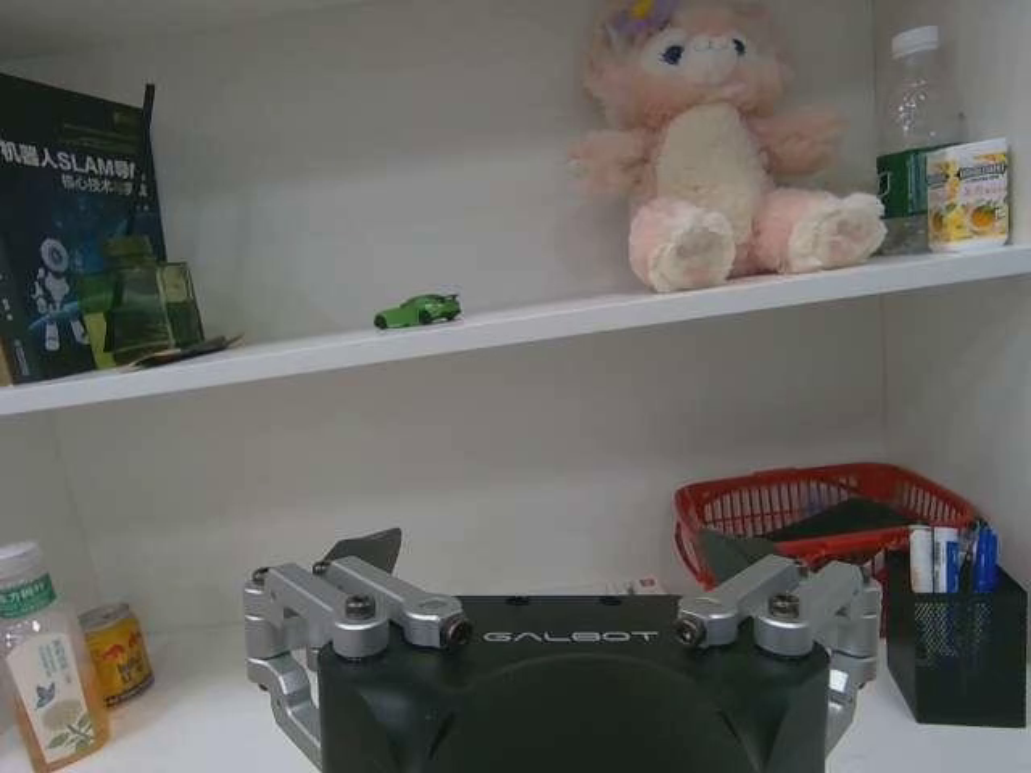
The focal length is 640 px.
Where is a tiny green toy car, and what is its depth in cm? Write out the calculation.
Location: (427, 310)
Opposite edges: (373, 319), (459, 304)
Span in the image = √((459 − 373)² + (319 − 304)²) = 87 px
True span ≈ 7.9 cm
Depth = focal length × true span / span in the image = 640 × 7.9 / 87 = 58.1 cm
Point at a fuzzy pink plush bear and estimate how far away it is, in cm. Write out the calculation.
Location: (685, 76)
Opposite edges: (572, 156), (837, 118)
Span in the image = √((837 − 572)² + (156 − 118)²) = 268 px
True span ≈ 23.4 cm
Depth = focal length × true span / span in the image = 640 × 23.4 / 268 = 55.9 cm
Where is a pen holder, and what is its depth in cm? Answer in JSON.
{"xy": [957, 644], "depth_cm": 46.6}
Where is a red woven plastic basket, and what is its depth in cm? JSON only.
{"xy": [749, 506], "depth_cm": 72.4}
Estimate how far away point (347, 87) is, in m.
0.660
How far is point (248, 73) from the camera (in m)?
0.660
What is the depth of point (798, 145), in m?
0.561
